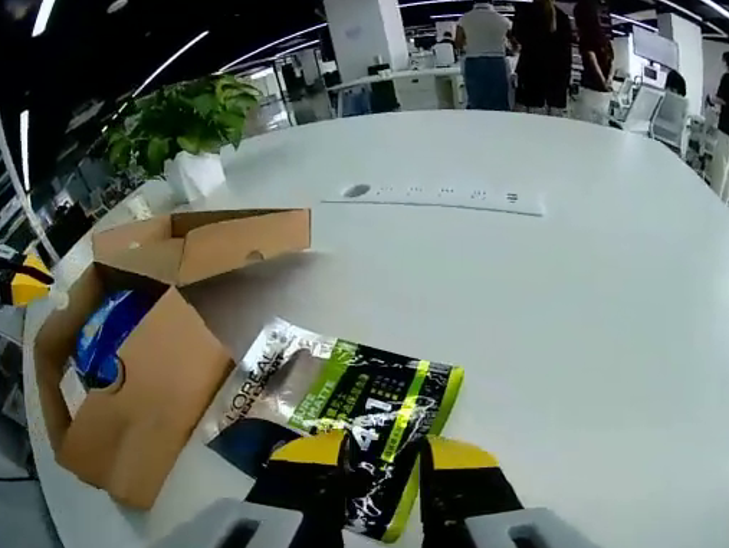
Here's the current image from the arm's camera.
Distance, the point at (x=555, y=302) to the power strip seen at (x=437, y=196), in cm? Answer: 21.1 cm.
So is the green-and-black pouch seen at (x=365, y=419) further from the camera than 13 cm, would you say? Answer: Yep.
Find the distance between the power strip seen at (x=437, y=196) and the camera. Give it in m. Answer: 0.368 m.
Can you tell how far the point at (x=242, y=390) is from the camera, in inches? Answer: 8.2 in.
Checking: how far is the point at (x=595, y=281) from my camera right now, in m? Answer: 0.208 m.
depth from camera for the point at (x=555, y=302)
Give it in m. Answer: 0.204 m.
